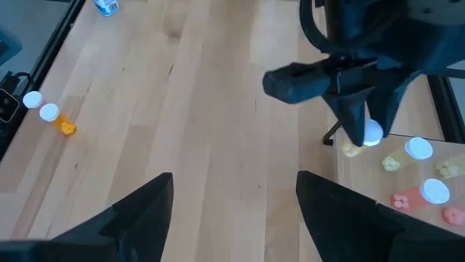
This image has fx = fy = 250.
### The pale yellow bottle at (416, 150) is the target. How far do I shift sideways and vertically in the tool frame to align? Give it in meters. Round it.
To center the pale yellow bottle at (416, 150) on the tool axis, the gripper moves 0.23 meters right and 0.06 meters down.

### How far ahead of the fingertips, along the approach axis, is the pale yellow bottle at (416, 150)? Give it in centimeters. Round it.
The pale yellow bottle at (416, 150): 18 centimeters.

